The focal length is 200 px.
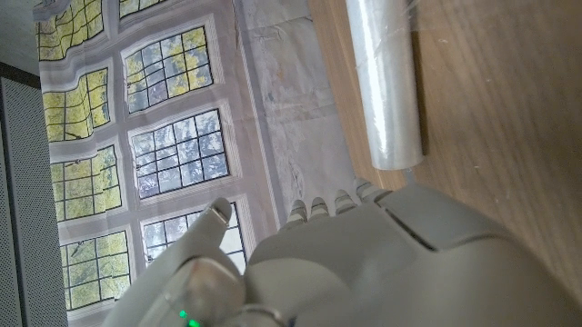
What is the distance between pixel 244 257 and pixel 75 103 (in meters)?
0.73

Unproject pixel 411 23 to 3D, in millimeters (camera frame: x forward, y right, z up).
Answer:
(159, 98, 105)

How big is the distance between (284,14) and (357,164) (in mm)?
419

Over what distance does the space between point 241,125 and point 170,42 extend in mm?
315

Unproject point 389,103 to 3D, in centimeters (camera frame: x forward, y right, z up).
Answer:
(17.4, 8.9, 5.2)

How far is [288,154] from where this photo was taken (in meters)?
0.51

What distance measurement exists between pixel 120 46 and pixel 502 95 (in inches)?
33.44

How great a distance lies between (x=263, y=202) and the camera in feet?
1.64

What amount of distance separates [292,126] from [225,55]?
0.844 feet

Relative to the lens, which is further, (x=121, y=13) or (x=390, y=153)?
(x=121, y=13)

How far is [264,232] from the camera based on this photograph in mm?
492

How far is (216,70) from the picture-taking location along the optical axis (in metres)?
0.54

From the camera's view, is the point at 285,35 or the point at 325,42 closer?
the point at 325,42

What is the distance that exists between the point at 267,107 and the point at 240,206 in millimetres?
241

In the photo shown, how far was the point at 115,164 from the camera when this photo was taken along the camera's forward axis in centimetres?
57.9

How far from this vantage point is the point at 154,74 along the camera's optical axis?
573 mm

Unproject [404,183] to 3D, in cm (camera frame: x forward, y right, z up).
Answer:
(25.3, 14.7, -1.7)

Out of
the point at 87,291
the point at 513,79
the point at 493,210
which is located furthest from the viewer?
the point at 87,291

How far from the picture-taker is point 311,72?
1.723ft

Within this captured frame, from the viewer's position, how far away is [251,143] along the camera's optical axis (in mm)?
514

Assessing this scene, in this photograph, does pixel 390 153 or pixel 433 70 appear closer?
pixel 433 70

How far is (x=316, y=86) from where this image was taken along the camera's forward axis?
521 mm

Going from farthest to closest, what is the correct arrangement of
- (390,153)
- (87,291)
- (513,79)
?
(87,291), (390,153), (513,79)
